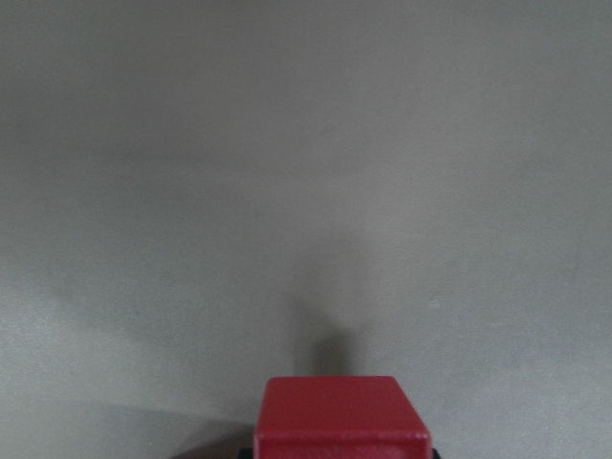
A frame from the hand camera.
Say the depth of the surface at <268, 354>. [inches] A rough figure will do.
8 inches
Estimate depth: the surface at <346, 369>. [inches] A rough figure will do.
8 inches
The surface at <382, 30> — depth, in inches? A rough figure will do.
7 inches
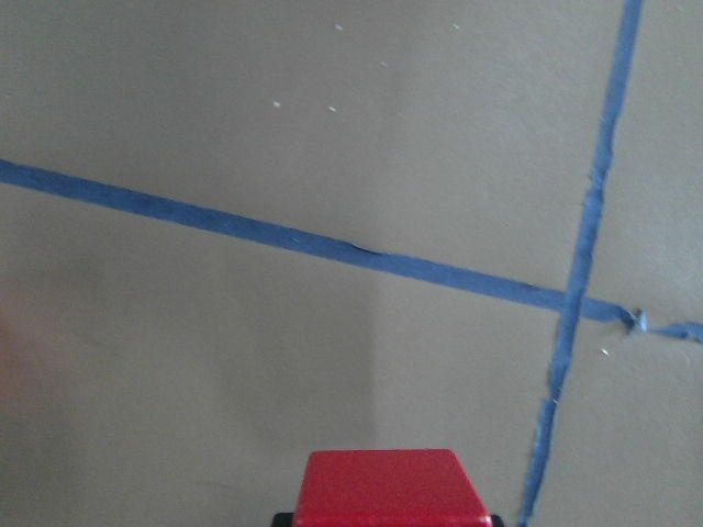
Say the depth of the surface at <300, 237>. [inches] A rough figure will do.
9 inches
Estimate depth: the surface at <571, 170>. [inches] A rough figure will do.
10 inches
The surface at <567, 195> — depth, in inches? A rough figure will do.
10 inches
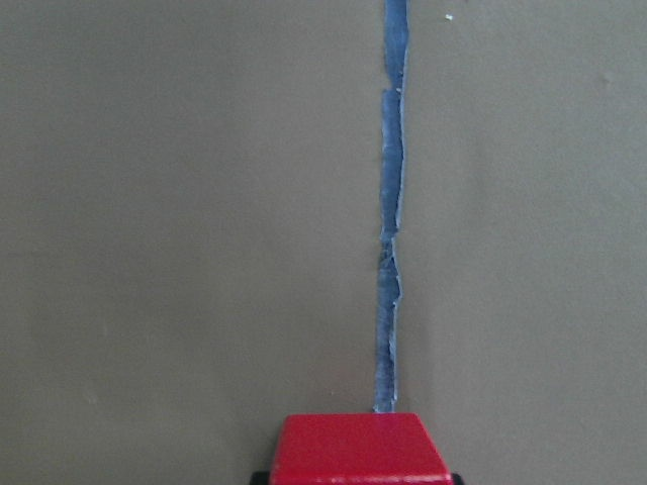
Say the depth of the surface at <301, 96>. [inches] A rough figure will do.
7 inches
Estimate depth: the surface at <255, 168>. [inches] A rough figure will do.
7 inches
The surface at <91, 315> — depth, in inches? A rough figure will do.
7 inches
